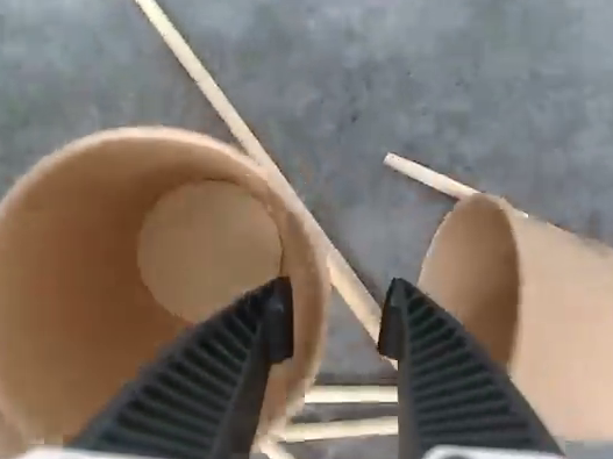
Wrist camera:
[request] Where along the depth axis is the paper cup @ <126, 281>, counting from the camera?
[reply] It's 7.2 in away.
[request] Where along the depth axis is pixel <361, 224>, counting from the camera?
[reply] It's 7.7 in away.
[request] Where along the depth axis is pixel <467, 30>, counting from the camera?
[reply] It's 7.3 in away.
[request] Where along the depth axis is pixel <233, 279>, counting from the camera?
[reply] It's 7.8 in away.
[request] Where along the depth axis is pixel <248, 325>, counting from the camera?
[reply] It's 4.5 in away.
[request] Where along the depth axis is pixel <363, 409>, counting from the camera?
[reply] It's 8.1 in away.
